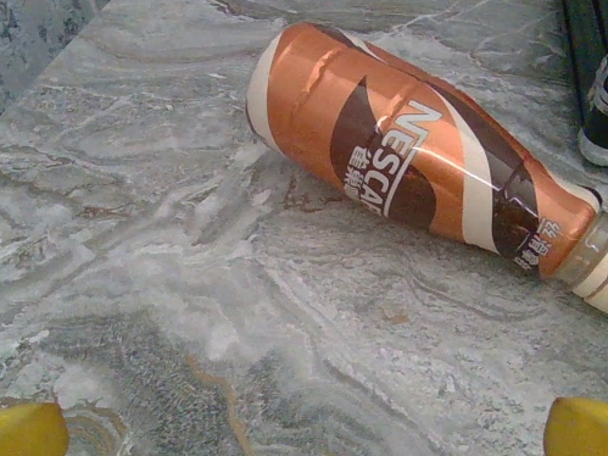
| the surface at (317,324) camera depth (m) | 0.179 |
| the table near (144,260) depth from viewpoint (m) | 0.205 |
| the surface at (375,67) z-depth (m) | 0.183 |
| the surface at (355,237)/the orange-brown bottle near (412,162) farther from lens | surface at (355,237) |
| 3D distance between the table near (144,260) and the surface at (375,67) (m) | 0.123 |
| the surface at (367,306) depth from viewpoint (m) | 0.183 |
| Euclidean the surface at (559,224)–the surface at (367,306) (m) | 0.073 |
